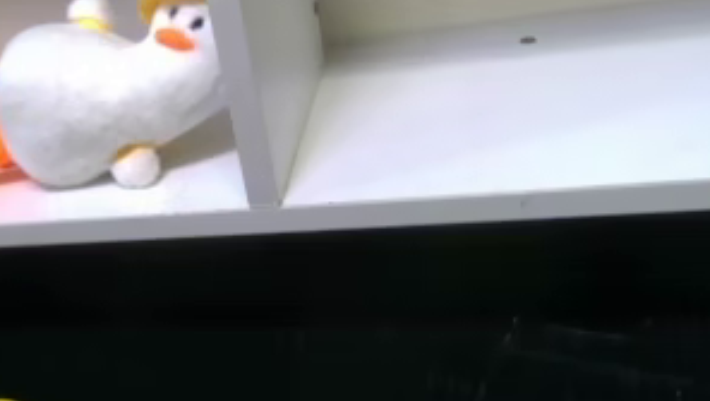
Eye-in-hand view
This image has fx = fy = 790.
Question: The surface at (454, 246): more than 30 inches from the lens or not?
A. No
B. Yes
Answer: A

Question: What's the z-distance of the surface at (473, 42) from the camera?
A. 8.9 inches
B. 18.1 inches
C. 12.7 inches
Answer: B

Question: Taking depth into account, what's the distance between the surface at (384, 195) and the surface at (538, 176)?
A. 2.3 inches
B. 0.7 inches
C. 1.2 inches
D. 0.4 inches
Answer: A

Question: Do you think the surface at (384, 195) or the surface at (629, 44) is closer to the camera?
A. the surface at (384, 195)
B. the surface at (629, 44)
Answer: A

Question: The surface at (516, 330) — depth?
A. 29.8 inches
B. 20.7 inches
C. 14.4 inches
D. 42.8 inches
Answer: C

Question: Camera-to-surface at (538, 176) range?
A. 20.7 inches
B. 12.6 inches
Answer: B

